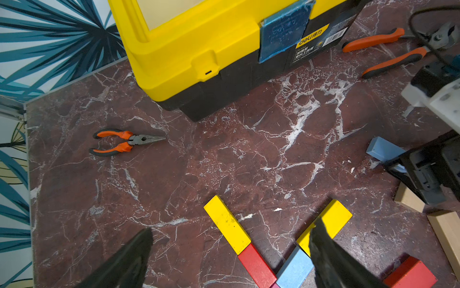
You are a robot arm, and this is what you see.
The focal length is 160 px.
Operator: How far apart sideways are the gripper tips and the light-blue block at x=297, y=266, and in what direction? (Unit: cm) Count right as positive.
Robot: +10.3
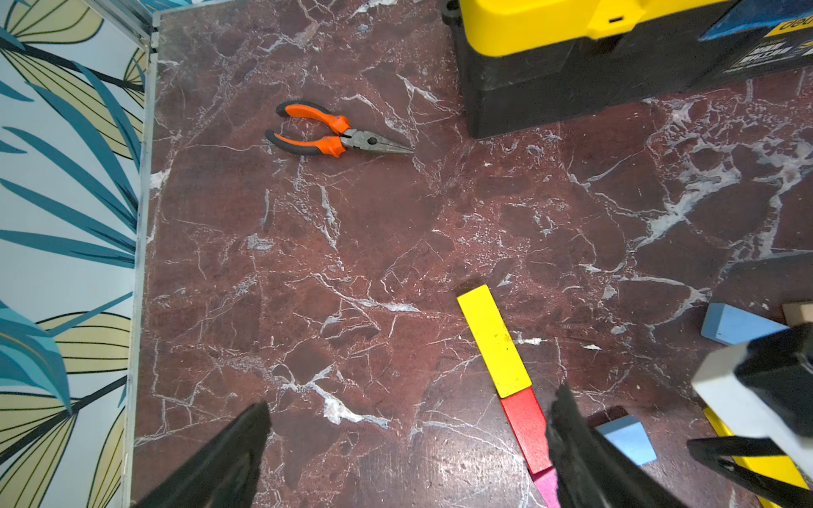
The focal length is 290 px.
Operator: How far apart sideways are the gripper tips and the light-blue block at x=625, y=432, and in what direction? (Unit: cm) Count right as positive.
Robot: +18.1
